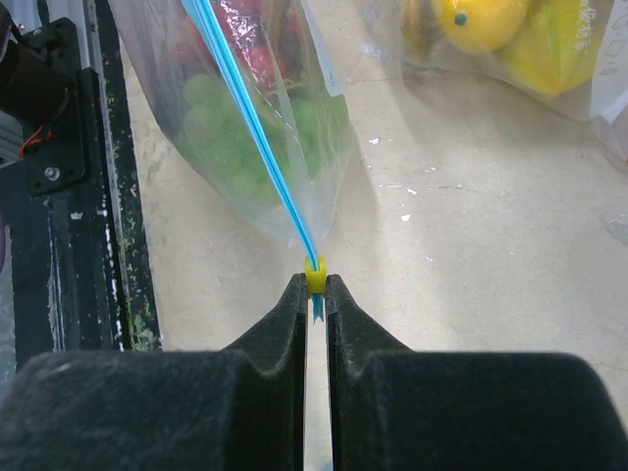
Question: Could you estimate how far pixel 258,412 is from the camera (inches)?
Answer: approximately 1.7 inches

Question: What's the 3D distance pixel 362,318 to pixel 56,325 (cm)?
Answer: approximately 36.4 centimetres

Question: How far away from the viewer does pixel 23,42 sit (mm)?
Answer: approximately 418 millimetres

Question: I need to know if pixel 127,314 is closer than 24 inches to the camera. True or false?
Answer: true

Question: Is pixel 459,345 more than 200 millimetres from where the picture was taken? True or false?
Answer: true

